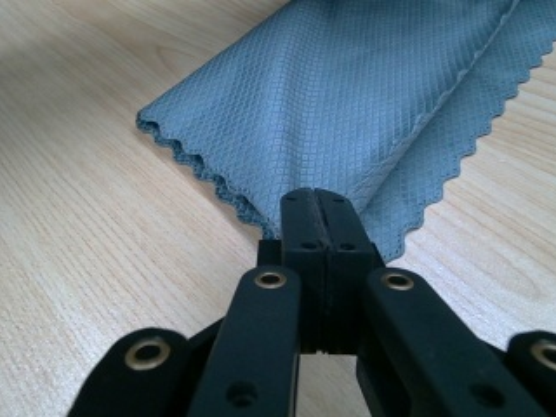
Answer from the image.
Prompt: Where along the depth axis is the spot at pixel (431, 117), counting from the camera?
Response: 15.4 centimetres.

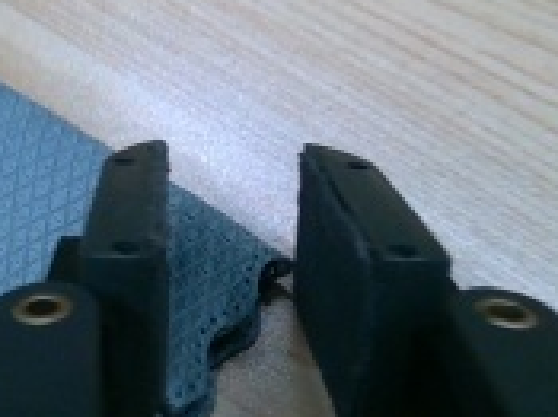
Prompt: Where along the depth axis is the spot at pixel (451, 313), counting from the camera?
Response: 7.0 centimetres.

